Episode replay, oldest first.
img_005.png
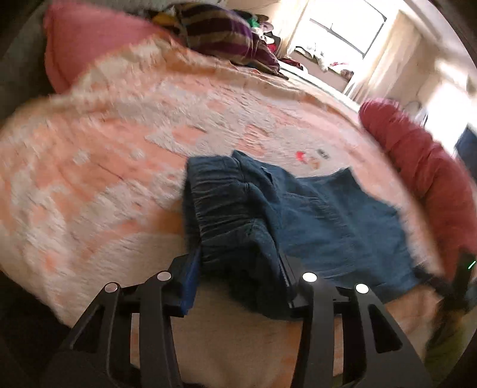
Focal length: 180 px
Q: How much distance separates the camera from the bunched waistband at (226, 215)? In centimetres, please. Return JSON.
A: {"result_cm": 11.5}
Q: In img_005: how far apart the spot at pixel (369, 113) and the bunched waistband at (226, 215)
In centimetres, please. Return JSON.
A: {"result_cm": 101.0}
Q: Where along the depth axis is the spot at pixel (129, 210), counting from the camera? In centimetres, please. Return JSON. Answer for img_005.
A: {"result_cm": 14.3}
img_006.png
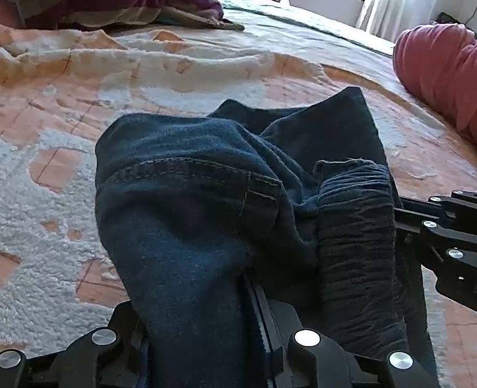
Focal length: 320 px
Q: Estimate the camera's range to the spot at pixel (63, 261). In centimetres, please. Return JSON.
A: {"result_cm": 19.1}
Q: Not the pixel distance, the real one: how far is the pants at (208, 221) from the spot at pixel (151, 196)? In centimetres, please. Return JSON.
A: {"result_cm": 2.2}
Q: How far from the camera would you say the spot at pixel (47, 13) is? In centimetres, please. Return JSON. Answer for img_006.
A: {"result_cm": 40.3}
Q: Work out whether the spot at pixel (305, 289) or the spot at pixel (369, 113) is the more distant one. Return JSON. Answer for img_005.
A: {"result": "spot at pixel (369, 113)"}
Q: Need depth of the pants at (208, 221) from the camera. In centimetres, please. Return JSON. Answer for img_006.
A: {"result_cm": 11.3}
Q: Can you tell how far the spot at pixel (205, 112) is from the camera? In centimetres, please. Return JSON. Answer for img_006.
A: {"result_cm": 38.2}
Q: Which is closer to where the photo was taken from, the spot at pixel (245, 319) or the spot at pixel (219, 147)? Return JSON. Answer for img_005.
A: {"result": "spot at pixel (245, 319)"}
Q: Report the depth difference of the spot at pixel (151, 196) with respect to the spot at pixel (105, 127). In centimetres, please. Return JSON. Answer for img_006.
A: {"result_cm": -20.9}
